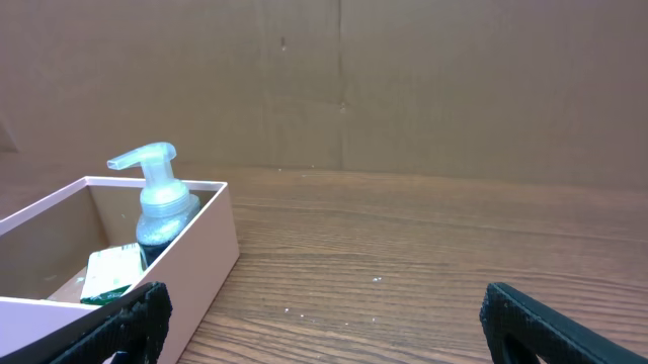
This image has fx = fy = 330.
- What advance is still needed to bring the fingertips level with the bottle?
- Approx. 191 millimeters
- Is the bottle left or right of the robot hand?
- Left
